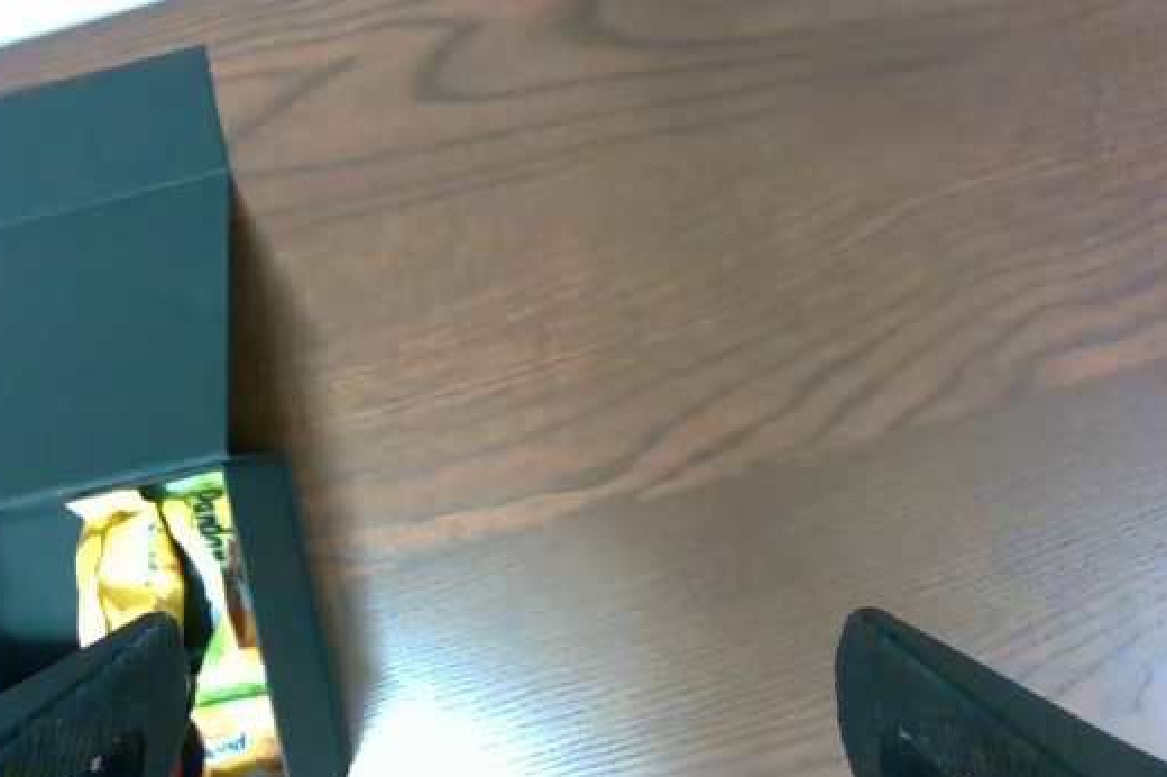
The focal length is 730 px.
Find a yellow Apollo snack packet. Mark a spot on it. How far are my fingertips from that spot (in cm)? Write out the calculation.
Where the fingertips would meet: pixel (499, 668), depth ≈ 9.5 cm
Yellow Apollo snack packet: pixel (126, 562), depth ≈ 37.0 cm
Forward = object depth - fingertip depth = 37.0 - 9.5 = 27.5 cm
Right of the fingertips ≈ -19.1 cm
Down from the fingertips ≈ 4.8 cm
Total distance = √(forward² + right² + down²) = √(27.5² + (-19.1)² + 4.8²) = 33.8 cm
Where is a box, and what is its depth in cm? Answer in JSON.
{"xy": [41, 396], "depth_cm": 35.6}
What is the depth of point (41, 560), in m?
0.41
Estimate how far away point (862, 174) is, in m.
0.41
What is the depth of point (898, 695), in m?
0.08
